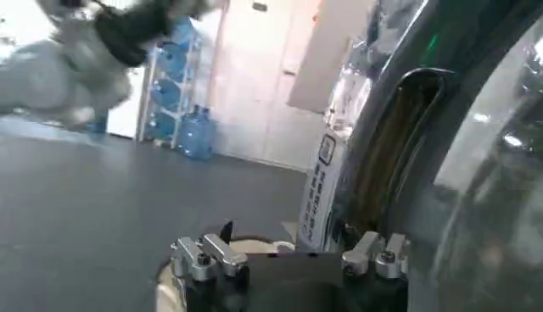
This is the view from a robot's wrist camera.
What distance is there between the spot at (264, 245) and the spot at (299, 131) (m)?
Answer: roughly 2.71 m
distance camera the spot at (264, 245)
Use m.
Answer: roughly 0.86 m
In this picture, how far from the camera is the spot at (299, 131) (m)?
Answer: roughly 3.47 m
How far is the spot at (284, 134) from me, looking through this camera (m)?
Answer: roughly 3.46 m
